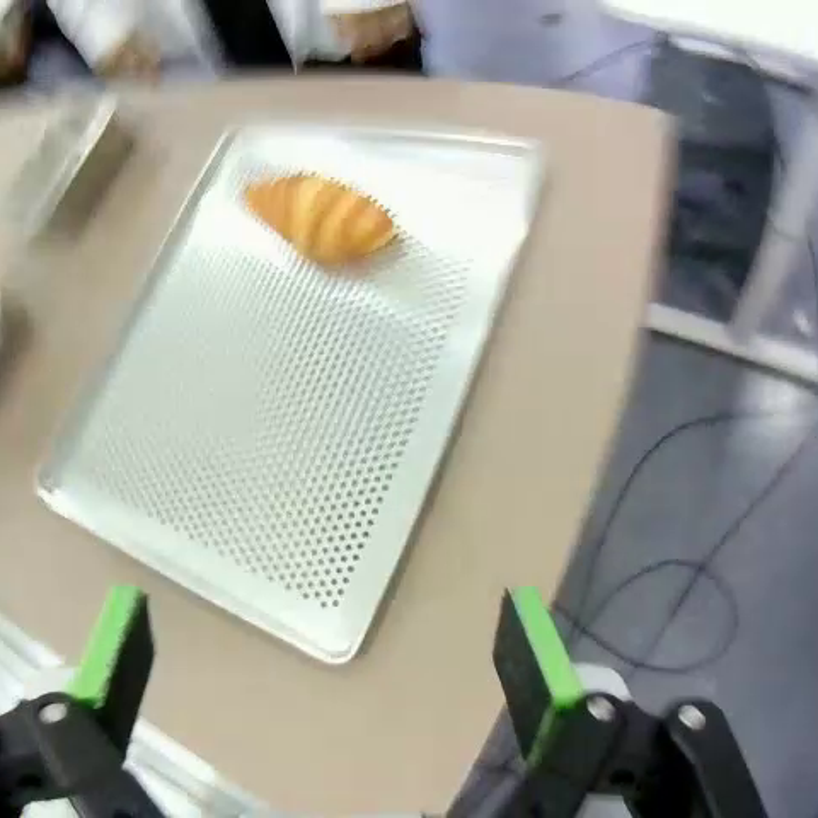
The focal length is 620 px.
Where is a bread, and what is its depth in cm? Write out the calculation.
Position in the image: (319, 215)
Opposite edges: (300, 255), (336, 181)
Apparent span = sqrt((336 - 300)**2 + (255 - 181)**2) = 82 px
Real span ~ 6.3 cm
Depth = focal length * real span / apparent span = 620 * 6.3 / 82 = 47.6 cm
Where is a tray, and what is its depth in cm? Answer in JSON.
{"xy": [292, 443], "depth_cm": 43.5}
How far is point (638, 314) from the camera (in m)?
0.379
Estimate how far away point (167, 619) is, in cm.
42.7
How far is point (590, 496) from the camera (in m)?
0.359
